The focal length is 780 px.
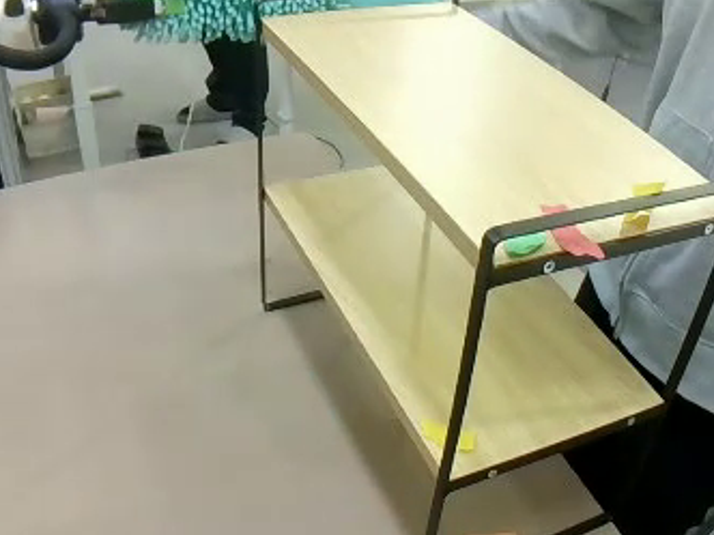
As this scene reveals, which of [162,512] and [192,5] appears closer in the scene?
[162,512]

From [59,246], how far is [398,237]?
1.597ft

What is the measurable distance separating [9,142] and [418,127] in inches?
82.37

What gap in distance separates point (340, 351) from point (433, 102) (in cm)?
36.1

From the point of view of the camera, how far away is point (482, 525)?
661 millimetres

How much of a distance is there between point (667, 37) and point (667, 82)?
5.0 cm

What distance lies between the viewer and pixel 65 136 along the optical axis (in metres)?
2.887

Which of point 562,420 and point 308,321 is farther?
point 308,321

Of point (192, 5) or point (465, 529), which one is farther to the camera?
point (192, 5)

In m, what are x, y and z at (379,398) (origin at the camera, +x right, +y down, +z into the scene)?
(0.023, 0.133, 0.783)

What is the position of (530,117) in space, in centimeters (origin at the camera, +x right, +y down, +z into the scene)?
(12.4, -10.9, 54.1)

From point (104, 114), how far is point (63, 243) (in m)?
2.309

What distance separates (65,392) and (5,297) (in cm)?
19.4

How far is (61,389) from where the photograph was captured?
76.8 centimetres

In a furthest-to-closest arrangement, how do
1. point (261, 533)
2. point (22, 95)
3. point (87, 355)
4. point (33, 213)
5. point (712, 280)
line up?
point (22, 95) → point (33, 213) → point (87, 355) → point (261, 533) → point (712, 280)

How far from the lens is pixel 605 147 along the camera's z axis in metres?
0.512

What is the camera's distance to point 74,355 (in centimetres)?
80.6

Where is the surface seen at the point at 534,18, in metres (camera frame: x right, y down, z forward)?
(0.227, -0.322, 0.947)

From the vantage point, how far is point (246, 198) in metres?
1.066

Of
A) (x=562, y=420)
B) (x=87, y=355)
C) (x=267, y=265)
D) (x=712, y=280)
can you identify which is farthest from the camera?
(x=267, y=265)

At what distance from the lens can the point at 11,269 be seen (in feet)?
3.026

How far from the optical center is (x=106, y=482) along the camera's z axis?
67.6cm

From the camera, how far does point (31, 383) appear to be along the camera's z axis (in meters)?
0.770
